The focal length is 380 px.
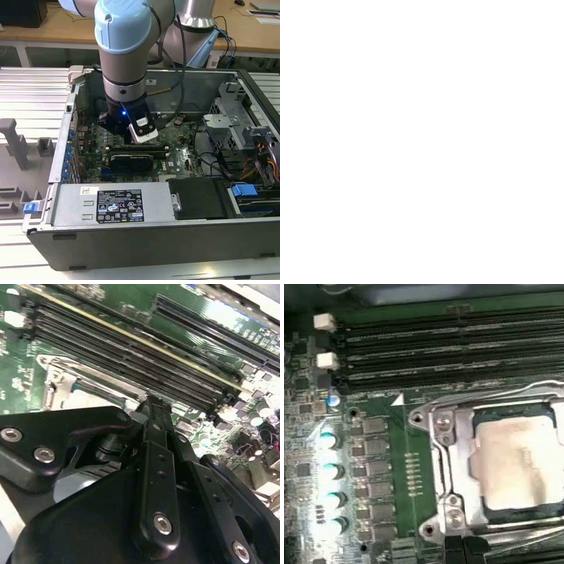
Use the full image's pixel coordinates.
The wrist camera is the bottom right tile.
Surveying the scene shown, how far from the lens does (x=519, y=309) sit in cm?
20.0

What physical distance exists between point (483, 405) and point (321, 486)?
0.090m

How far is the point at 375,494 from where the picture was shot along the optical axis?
0.592 feet

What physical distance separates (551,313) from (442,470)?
0.102 m

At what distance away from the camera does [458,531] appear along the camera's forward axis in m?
0.182

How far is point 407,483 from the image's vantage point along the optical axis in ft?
0.619

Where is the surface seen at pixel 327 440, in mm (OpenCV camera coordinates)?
(-46, 8, 184)

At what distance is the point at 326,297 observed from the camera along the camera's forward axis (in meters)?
0.192

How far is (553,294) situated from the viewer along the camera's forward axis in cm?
20.1

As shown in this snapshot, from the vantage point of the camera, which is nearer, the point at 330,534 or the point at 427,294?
the point at 330,534

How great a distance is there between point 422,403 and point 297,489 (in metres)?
0.075

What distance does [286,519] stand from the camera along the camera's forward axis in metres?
0.187

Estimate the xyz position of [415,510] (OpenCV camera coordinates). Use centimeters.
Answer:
(-0.4, 4.2, 18.7)

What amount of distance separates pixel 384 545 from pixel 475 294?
0.139 meters

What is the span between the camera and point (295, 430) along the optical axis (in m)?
0.193
